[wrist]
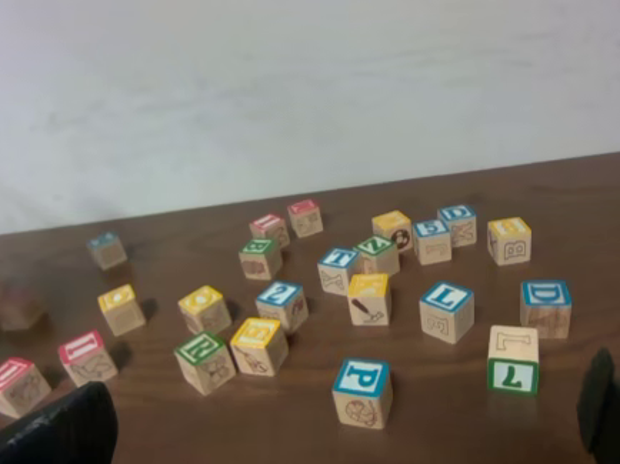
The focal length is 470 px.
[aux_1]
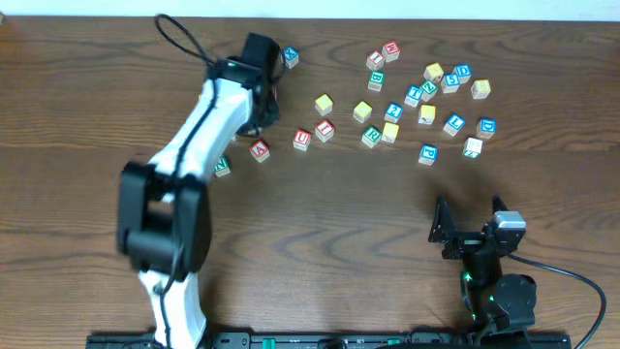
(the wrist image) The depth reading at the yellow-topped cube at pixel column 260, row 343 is 33.2cm.
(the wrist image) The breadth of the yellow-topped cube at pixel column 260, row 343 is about 4.1cm.
